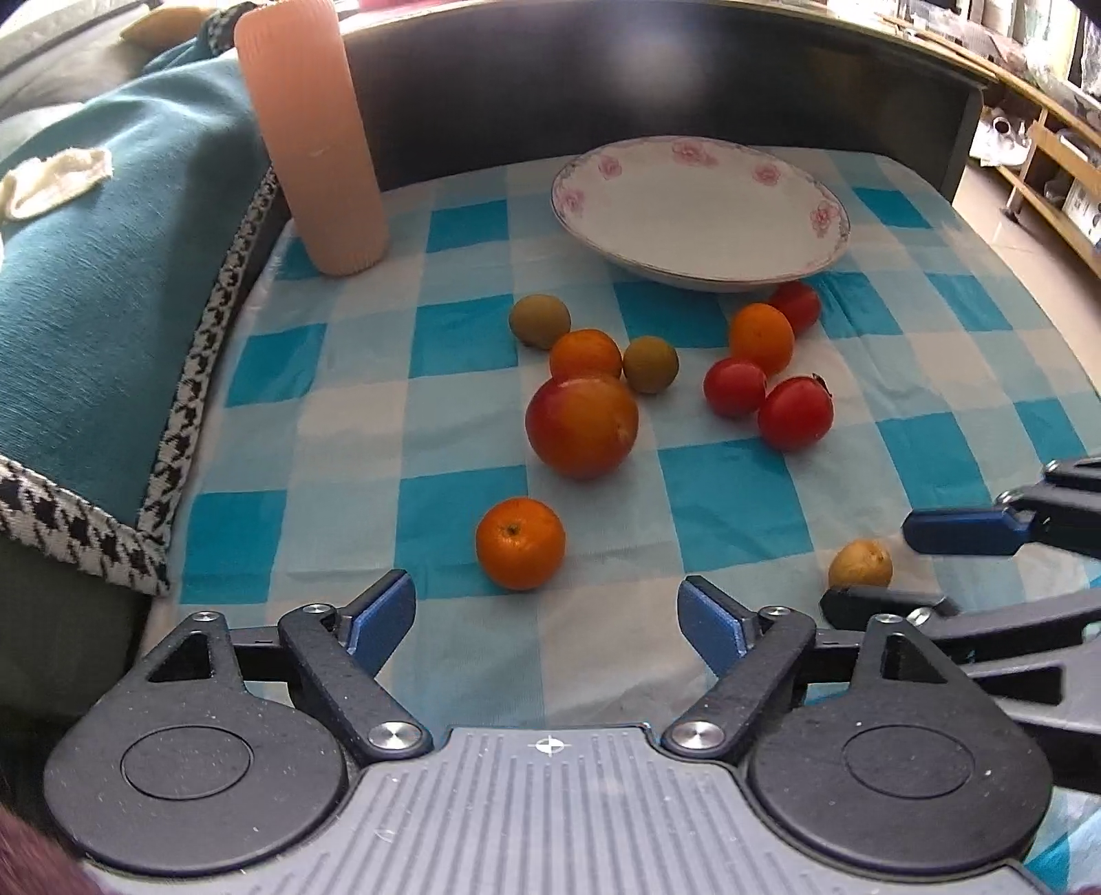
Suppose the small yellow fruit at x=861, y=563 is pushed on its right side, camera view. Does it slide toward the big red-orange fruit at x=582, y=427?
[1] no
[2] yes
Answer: 2
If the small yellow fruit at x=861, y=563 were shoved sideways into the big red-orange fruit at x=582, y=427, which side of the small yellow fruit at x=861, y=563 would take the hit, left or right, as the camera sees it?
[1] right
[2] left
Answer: 2
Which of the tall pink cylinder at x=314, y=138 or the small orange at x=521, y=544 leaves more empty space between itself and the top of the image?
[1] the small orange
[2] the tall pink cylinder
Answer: 1
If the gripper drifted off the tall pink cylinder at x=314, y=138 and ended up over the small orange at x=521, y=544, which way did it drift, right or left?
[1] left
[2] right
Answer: 2
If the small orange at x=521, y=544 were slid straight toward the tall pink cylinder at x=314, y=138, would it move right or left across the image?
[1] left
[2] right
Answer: 1
